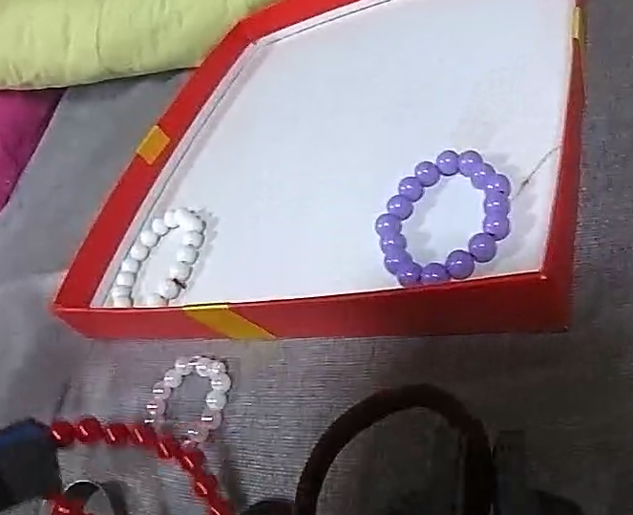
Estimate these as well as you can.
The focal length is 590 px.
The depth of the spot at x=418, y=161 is 239 mm.
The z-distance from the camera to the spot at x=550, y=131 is 212 mm.
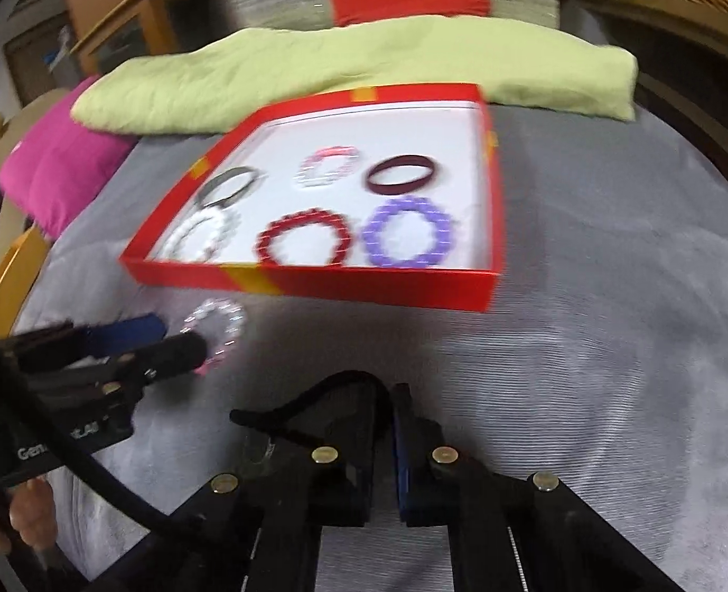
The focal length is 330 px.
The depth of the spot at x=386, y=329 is 153 mm.
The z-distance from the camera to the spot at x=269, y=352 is 157 mm.
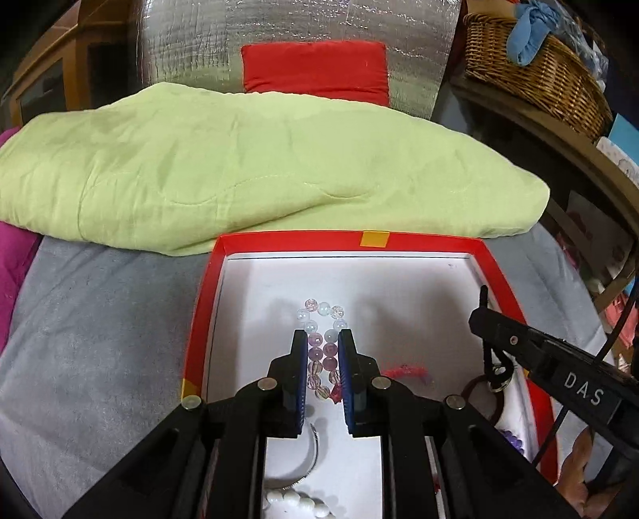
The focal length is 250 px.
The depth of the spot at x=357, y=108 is 273 mm.
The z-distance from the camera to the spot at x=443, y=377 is 153 mm.
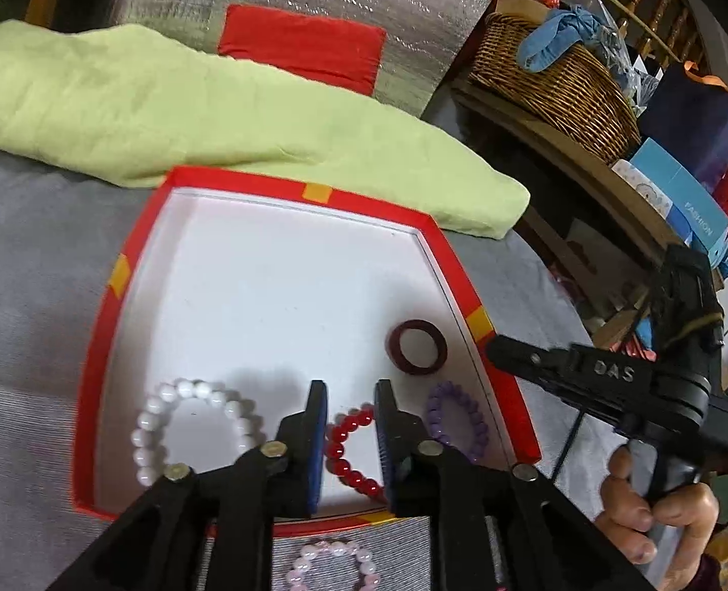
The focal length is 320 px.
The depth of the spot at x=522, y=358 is 167 mm.
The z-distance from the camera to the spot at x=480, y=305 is 251 mm.
